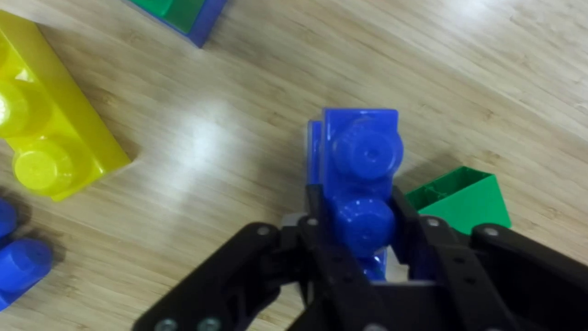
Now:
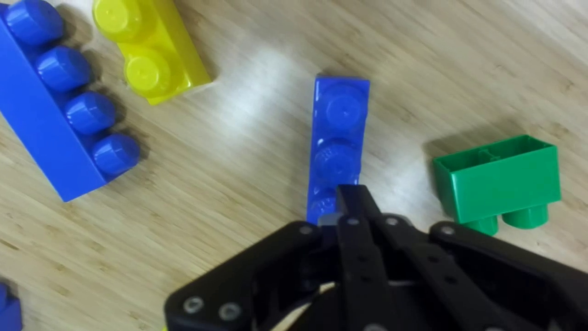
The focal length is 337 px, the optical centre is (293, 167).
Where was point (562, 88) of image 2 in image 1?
[484, 117]
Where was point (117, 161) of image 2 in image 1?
[21, 273]
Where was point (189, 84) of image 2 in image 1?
[101, 171]
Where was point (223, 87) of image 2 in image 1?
[145, 165]
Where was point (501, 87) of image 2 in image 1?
[430, 124]
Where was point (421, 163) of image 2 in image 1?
hidden
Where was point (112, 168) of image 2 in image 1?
[15, 283]
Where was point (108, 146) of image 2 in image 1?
[9, 258]
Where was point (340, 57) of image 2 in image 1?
[268, 117]
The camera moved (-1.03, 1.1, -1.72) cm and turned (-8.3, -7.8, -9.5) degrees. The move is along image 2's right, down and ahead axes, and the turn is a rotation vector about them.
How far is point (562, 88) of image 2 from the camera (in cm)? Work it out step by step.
Same point in image 1: (484, 117)
Lens distortion: small
With the camera's turn undone = (484, 117) rotated by (8.3, 7.8, 9.5) degrees = (567, 99)
Parallax in y = 99 - 88 = 11 px
Pixels from centre = 99 - 167 = -68 px
Depth = (focal length * move down - pixels from centre * move ahead) / parallax = (337 * 1.1 - (-68) * (-1.72)) / 11 = (370.7 - 116.96) / 11 = 253.74 / 11 = 23.1 cm
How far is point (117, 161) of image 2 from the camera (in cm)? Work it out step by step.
Same point in image 1: (21, 273)
Lens distortion: small
With the camera's turn undone = (21, 273) rotated by (8.3, 7.8, 9.5) degrees = (87, 177)
Parallax in x = 87 - 117 = -30 px
Pixels from centre = 87 - 293 = -206 px
Depth = (focal length * move right - pixels from centre * move ahead) / parallax = (337 * (-1.03) - (-206) * (-1.72)) / (-30) = (-347.11 - 354.32) / (-30) = -701.43 / (-30) = 23.4 cm
